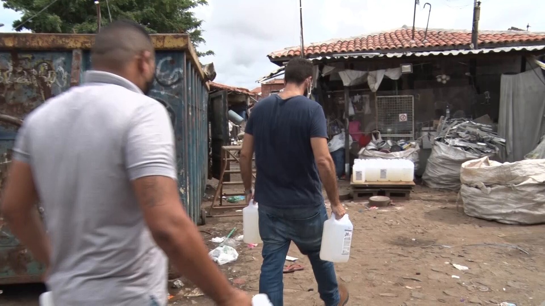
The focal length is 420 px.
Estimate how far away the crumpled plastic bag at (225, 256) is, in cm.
490.6
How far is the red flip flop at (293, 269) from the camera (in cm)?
462.5
